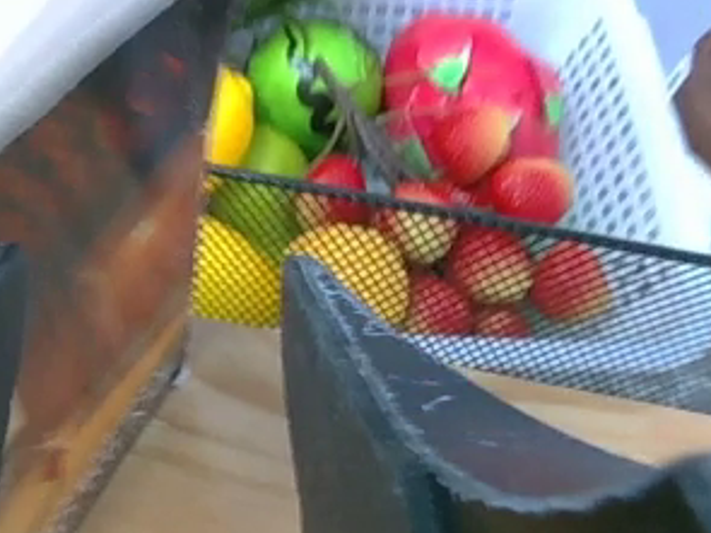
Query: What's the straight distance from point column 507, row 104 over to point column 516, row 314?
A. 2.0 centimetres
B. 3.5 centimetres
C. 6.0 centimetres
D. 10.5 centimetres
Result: D
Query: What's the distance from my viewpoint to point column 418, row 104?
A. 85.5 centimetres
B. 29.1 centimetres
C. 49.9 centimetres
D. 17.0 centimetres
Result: C
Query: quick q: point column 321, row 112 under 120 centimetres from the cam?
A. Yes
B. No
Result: A
